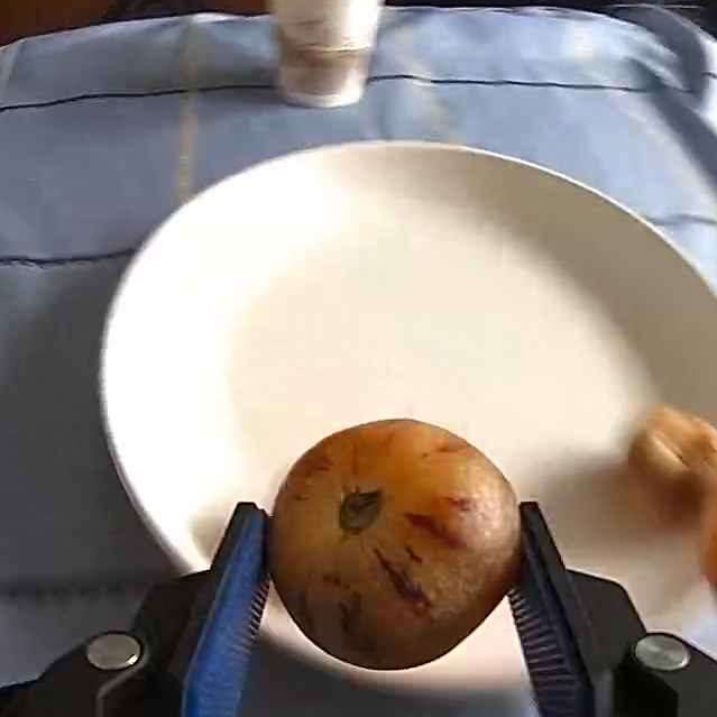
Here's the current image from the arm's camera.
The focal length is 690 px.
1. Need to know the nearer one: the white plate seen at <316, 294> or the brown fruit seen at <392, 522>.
brown fruit
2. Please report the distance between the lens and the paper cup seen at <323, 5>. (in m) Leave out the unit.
0.363
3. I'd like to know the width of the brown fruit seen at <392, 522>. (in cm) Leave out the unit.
4.2
